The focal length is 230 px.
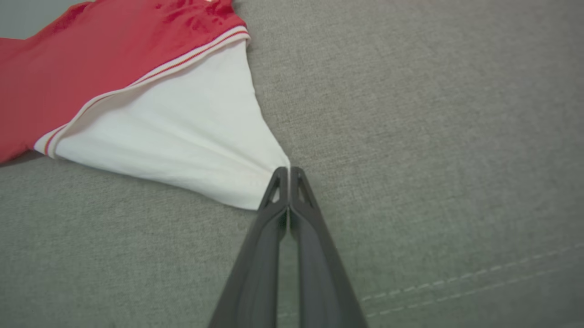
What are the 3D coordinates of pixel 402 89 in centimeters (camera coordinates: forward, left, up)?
(12.2, -6.1, 3.9)

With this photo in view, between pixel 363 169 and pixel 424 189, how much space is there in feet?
0.089

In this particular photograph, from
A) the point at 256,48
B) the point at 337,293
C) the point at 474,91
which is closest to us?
the point at 337,293

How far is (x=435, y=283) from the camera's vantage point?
0.083m

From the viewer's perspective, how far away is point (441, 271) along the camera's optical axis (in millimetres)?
84

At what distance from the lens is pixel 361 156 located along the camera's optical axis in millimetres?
109

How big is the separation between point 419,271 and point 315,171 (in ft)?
0.193

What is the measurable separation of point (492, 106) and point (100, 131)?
0.222 m

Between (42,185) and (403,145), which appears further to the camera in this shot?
(42,185)

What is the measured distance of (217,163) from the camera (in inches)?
4.54

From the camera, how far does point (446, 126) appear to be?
4.27 inches

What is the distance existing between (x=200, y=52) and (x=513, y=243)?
7.82 inches

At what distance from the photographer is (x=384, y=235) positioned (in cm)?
9.3

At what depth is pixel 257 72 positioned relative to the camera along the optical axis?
14.6 cm

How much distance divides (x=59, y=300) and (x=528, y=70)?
0.270 m

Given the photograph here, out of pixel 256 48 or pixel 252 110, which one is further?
pixel 256 48

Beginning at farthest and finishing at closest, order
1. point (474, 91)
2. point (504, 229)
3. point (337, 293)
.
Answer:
point (474, 91) → point (504, 229) → point (337, 293)

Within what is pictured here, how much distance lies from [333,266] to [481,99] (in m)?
0.118

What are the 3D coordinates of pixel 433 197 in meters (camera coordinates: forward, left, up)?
(0.096, -0.062, -0.016)

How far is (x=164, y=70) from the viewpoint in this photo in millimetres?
151

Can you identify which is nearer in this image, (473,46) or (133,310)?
(133,310)

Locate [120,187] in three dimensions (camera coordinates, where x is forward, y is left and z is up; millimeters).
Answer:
(122, 94, -15)

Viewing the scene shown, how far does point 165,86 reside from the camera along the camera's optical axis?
0.144 m
